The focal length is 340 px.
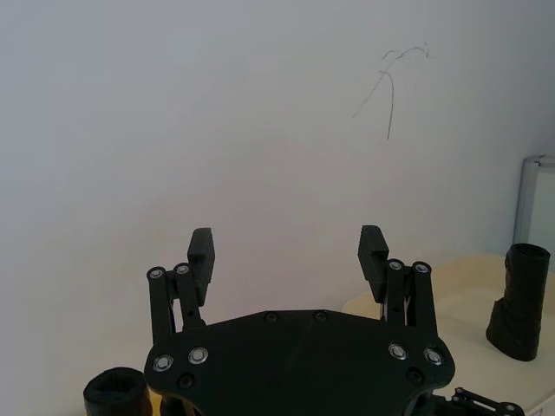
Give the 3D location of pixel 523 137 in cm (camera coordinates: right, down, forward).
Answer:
(57.4, -16.8, 78.6)

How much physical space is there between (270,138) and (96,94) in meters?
0.221

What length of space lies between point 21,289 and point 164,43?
31.5 centimetres

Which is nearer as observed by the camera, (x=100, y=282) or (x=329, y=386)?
(x=329, y=386)

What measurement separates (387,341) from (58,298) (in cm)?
40.1

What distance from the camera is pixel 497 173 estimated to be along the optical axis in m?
0.771

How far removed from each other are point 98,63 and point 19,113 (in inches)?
3.64

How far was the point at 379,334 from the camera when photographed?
115 mm

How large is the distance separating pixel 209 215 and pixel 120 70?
202mm

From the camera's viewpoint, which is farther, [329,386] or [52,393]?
[52,393]

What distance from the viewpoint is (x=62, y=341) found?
395mm

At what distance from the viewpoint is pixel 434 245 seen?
2.366 feet

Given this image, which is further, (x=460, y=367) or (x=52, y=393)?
(x=460, y=367)

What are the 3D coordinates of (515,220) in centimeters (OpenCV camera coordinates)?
(61.1, 2.9, 86.4)

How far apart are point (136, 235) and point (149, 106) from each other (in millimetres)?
156

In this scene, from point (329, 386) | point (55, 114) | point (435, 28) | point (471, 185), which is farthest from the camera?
point (471, 185)

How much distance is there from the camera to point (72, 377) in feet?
1.327

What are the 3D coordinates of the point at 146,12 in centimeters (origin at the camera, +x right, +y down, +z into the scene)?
(-14.1, -21.5, 36.9)

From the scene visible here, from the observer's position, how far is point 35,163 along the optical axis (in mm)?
355

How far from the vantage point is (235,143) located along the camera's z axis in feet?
1.501

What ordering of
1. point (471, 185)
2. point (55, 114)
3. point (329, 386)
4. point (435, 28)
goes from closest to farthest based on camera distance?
point (329, 386), point (55, 114), point (435, 28), point (471, 185)

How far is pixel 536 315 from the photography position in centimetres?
47.4

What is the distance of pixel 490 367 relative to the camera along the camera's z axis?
502mm
